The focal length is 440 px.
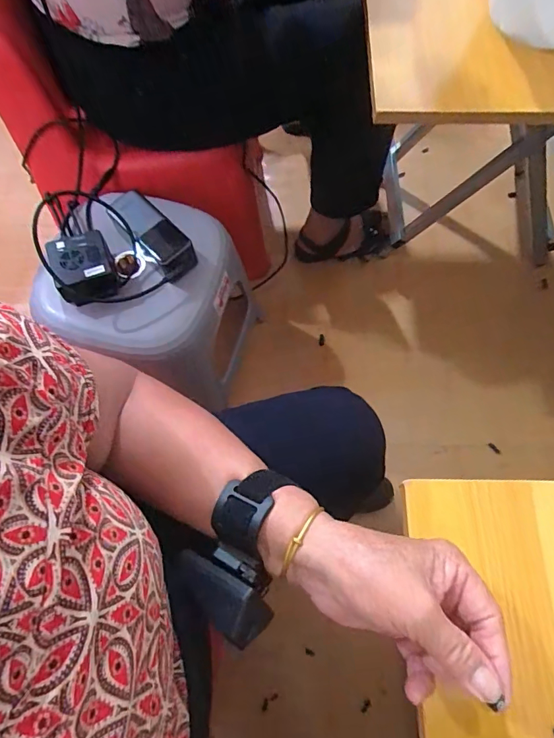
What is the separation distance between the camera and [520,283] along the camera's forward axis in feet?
3.216

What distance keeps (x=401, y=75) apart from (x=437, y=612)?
610 millimetres

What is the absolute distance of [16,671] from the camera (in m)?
0.166

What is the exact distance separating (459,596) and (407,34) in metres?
0.603

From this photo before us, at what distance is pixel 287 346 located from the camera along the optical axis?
924 mm

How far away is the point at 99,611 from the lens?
0.200 metres

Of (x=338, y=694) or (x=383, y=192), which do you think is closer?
(x=338, y=694)

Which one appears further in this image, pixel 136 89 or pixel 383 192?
pixel 383 192

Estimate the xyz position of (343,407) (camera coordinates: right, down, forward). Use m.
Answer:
(0.065, 0.038, 0.430)

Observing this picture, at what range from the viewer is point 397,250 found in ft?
3.244

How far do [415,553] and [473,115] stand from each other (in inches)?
17.52

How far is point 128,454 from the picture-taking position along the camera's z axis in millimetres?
298

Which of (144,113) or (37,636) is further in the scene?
(144,113)

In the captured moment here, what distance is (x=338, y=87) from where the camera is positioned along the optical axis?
733mm

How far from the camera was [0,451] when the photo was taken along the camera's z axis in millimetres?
187

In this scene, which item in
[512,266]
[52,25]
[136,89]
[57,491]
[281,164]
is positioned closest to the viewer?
[57,491]

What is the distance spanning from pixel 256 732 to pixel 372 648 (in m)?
0.221

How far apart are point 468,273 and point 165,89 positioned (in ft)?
2.339

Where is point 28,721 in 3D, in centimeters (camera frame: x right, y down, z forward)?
(-9.6, 13.6, 16.7)

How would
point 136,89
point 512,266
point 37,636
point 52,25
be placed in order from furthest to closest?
point 512,266 → point 136,89 → point 52,25 → point 37,636

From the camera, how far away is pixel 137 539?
0.239 m

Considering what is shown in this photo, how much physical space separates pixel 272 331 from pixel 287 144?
50.8 cm

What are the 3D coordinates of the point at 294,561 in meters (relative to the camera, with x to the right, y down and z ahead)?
(0.010, 0.114, 0.258)
